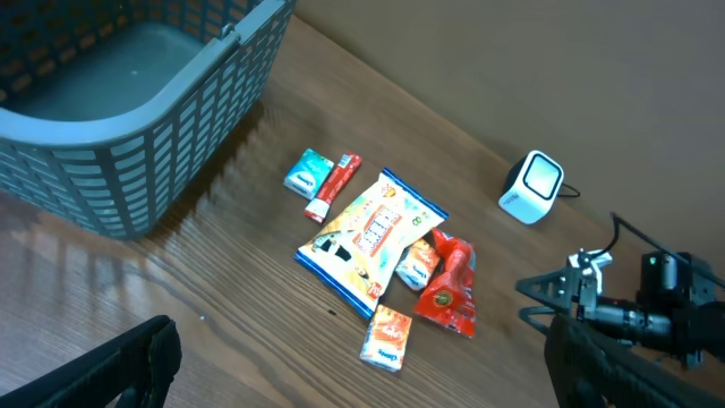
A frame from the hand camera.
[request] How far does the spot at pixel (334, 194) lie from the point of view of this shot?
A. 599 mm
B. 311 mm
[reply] A
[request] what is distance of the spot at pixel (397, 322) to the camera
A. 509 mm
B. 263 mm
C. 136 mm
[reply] A
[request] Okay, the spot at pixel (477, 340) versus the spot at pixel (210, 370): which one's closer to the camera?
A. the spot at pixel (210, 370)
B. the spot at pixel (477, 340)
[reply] A
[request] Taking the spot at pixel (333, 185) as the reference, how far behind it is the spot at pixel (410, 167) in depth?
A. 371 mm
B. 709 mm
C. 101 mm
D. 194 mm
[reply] C
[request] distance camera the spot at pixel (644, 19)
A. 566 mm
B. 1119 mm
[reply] A
